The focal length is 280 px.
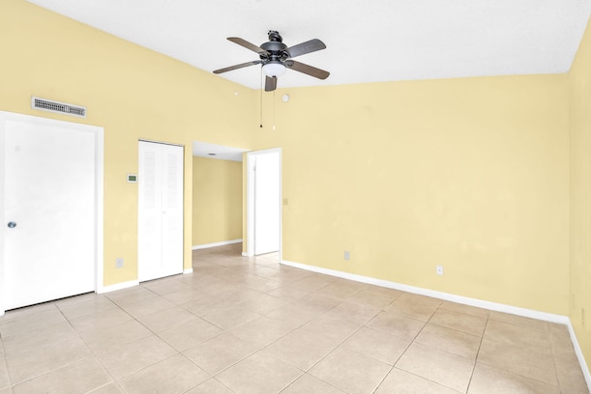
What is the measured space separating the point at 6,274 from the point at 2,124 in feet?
5.35

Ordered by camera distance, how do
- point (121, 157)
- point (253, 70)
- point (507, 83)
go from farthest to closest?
point (253, 70), point (121, 157), point (507, 83)

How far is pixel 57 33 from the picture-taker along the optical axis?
3.24 meters

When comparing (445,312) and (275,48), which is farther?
(445,312)

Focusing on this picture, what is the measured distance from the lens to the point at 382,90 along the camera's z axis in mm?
4085

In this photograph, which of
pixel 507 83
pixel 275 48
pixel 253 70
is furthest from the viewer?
pixel 253 70

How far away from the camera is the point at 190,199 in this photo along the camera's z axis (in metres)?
4.70

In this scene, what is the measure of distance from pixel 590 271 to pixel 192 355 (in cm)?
313

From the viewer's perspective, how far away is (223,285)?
161 inches

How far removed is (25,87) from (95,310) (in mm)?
2612

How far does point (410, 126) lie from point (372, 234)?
1633 millimetres

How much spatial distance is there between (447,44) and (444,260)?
252cm

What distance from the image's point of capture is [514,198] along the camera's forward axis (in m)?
3.17

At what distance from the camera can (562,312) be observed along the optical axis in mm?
2987

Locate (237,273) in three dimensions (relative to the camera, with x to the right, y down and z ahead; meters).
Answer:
(-0.98, 1.30, 4.69)

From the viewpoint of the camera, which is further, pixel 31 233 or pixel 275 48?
pixel 31 233

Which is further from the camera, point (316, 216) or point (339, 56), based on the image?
point (316, 216)

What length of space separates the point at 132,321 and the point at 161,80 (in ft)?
11.0

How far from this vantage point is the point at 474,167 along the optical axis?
3.39m

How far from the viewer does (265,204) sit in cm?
613

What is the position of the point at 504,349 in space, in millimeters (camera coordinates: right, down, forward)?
(1855, 1353, 2487)

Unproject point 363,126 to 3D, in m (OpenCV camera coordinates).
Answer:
(1.04, -1.10, 4.30)

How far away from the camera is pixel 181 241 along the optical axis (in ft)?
15.1
